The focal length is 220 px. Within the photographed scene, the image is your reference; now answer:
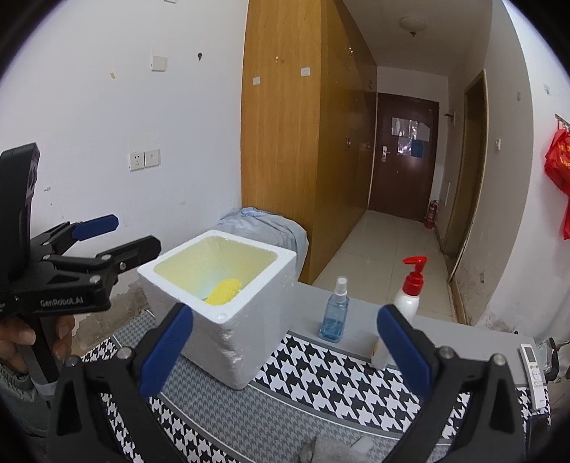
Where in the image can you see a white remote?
[534,368]

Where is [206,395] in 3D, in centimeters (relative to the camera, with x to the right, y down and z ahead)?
(-11.7, 24.0, 24.7)

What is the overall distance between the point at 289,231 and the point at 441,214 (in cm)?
254.9

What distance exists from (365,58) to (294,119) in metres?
1.809

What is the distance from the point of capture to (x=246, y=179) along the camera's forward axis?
5.216ft

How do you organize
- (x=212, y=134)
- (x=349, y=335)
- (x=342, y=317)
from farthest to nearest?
(x=212, y=134) > (x=349, y=335) > (x=342, y=317)

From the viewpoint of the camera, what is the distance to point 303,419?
0.728 feet

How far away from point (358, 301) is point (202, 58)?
146.4 cm

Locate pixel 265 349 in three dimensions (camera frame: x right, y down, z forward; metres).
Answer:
(-0.030, 0.178, 0.301)

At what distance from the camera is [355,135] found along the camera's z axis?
6.616 ft

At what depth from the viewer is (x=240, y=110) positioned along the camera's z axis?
4.574ft

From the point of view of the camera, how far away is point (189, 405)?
0.226 metres

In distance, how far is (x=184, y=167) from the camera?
114.6cm

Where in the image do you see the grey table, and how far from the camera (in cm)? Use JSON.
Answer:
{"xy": [361, 320], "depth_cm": 40.4}

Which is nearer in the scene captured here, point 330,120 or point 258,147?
point 330,120

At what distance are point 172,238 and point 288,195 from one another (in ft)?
2.582

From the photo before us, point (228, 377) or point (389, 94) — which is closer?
point (228, 377)

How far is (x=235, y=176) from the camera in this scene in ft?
5.075

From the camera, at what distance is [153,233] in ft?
3.473
